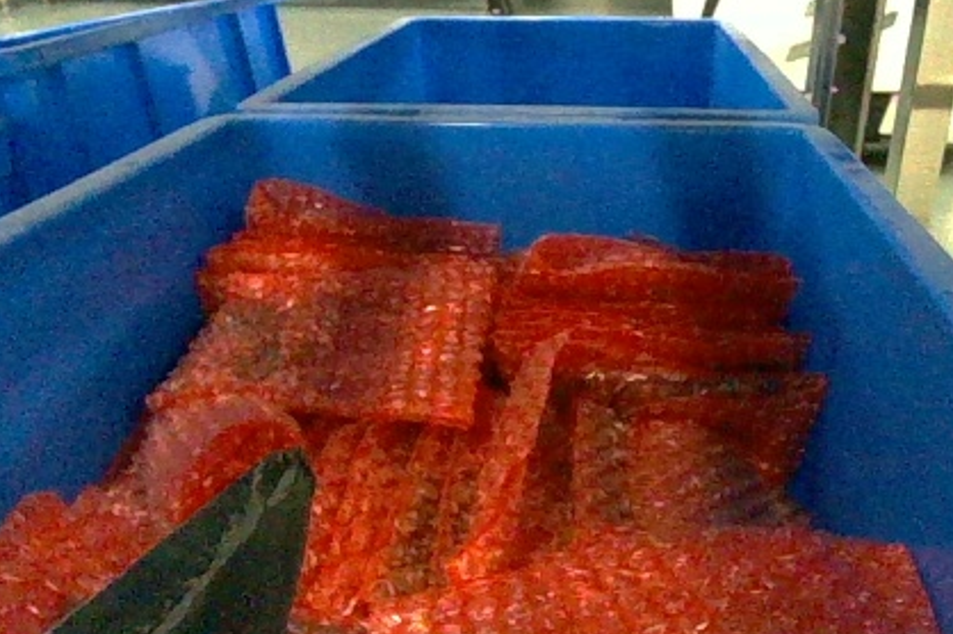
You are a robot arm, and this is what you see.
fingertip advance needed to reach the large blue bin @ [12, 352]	7 in.
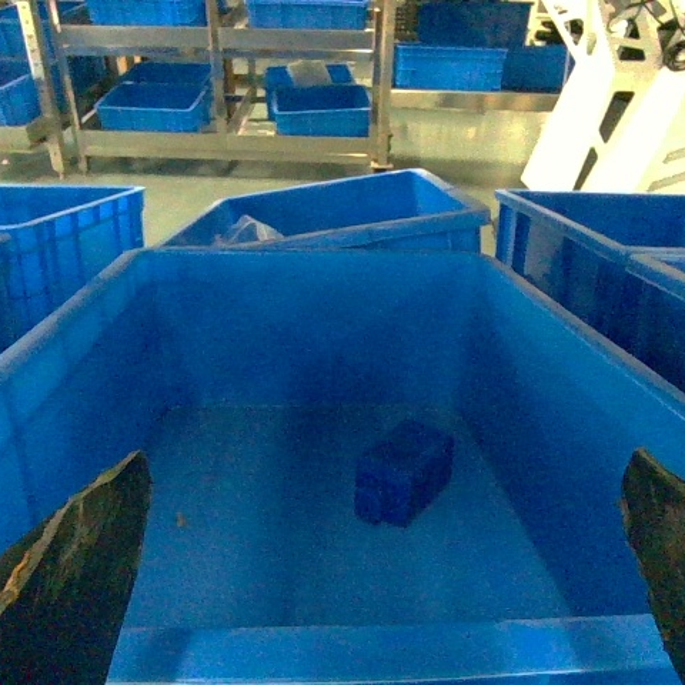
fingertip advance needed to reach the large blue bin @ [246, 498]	10 in.
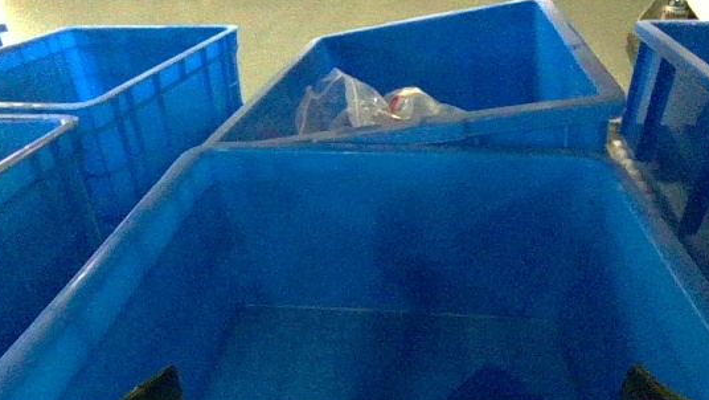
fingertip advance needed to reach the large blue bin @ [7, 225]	12 in.
